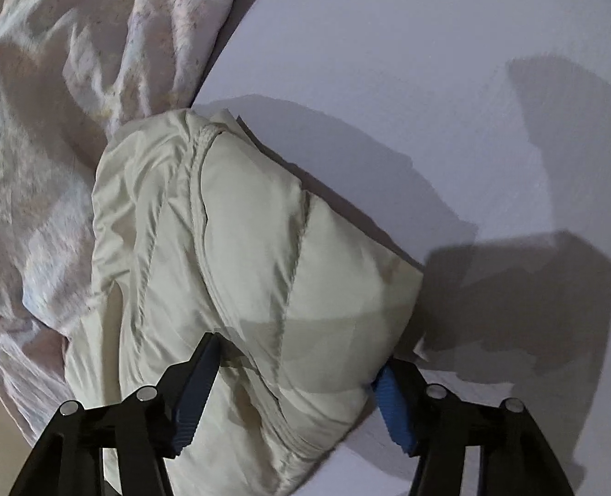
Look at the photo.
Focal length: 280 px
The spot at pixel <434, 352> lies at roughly 4 inches from the camera.
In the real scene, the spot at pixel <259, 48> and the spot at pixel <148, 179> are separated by 5 inches, point to point.
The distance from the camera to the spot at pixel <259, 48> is 7 inches.
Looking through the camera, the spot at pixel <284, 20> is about 6 inches away.
